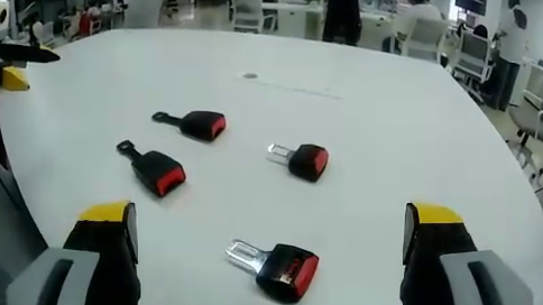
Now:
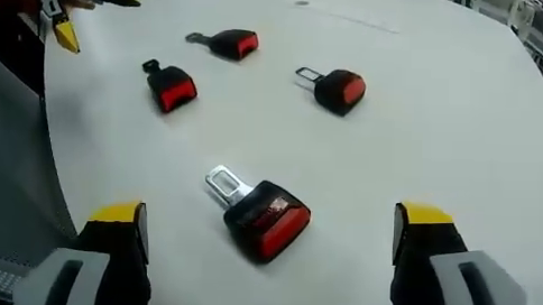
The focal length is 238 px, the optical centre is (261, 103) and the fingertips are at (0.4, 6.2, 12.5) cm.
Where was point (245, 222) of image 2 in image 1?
[278, 277]
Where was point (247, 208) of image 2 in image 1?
[273, 266]
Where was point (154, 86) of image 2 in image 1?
[144, 173]
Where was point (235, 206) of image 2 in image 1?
[261, 268]
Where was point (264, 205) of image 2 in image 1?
[286, 261]
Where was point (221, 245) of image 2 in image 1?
[257, 299]
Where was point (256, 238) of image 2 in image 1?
[288, 285]
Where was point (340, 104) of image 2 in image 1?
[312, 173]
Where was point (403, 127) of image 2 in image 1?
[365, 182]
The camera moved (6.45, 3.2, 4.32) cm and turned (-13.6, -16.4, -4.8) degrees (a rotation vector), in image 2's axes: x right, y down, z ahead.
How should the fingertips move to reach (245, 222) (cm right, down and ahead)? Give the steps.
Match in image 1: (278, 277)
Lens distortion: noticeable, but triangulation still works here
Corrected for the turn = (278, 277) rotated by (13.6, 16.4, 4.8) degrees = (331, 211)
Shift in x = 331 - 245 = 86 px
Pixels from centre = 331 - 261 = 70 px
Depth = (focal length · move right - pixels from centre · move ahead) / shift = (238 · 6.45 - 70 · 4.32) / 86 = (1535.1 - 302.4) / 86 = 1232.7 / 86 = 14.3 cm
Right of the camera ≈ -1.1 cm
Down from the camera ≈ 7.8 cm
Offset = (right, down, depth) - fingertips = (-1.1, 7.8, 14.3) - (0.4, 6.2, 12.5) = (-1.5, 1.6, 1.8) cm
Would the fingertips close on that exact spot? no
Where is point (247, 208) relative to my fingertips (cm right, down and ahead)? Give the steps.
Match in image 1: (273, 266)
Lens distortion: noticeable, but triangulation still works here
Corrected for the turn = (273, 266) rotated by (13.6, 16.4, 4.8) degrees = (328, 202)
Shift in x = 328 - 247 = 81 px
Pixels from centre = 328 - 261 = 67 px
Depth = (focal length · move right - pixels from centre · move ahead) / shift = (238 · 6.45 - 67 · 4.32) / 81 = (1535.1 - 289.44) / 81 = 1245.66 / 81 = 15.4 cm
Right of the camera ≈ -1.0 cm
Down from the camera ≈ 7.3 cm
Offset = (right, down, depth) - fingertips = (-1.0, 7.3, 15.4) - (0.4, 6.2, 12.5) = (-1.4, 1.1, 2.9) cm
Would the fingertips close on that exact spot? no
